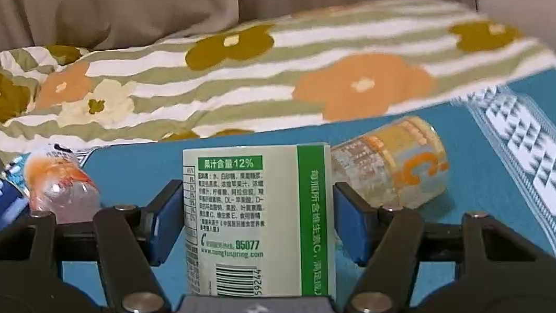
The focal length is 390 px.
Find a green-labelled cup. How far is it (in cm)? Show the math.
Pixel: (257, 221)
Edges: (184, 223), (332, 219)
Apparent size = sqrt((332 - 184)**2 + (223 - 219)**2) = 148 px
True size ~ 4.7 cm
Depth = focal length * true size / apparent size = 390 * 4.7 / 148 = 12.4 cm
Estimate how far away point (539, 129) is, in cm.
27.2
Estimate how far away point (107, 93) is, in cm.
104.9
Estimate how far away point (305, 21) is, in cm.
112.5
